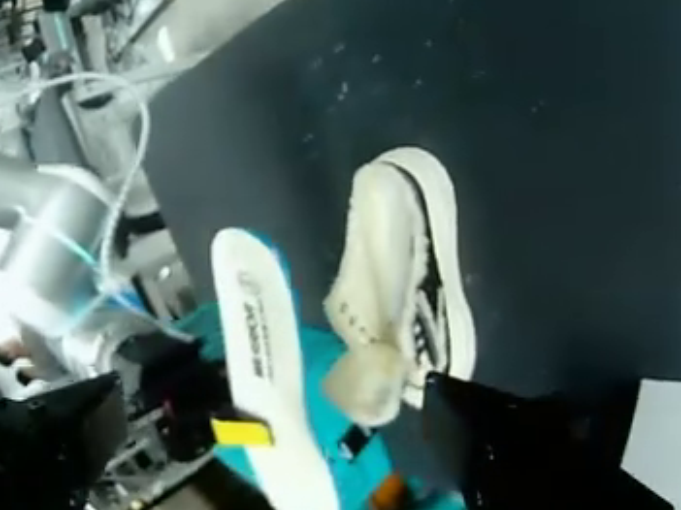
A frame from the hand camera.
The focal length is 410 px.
**Question:** Which has the lower depth value, the spot at (596, 45) or the spot at (218, 481)?
**Answer:** spot at (596, 45)

**Question:** Estimate how far from the lens the spot at (125, 55) is. (in millimeters)
**Answer:** 2047

**Question:** Range to the spot at (573, 237), in millimeters?
**Answer:** 274

**Question:** Find the distance between the spot at (431, 88) and the spot at (218, 481). (in millimeters)
**Answer:** 4254

**Question:** Roughly how far is the spot at (125, 55) from the spot at (573, 237) in the actual scene, in millimeters?
**Answer:** 2601

**Question:** More than 400 millimeters between the camera and the spot at (431, 88)? (yes/no)
**Answer:** No.

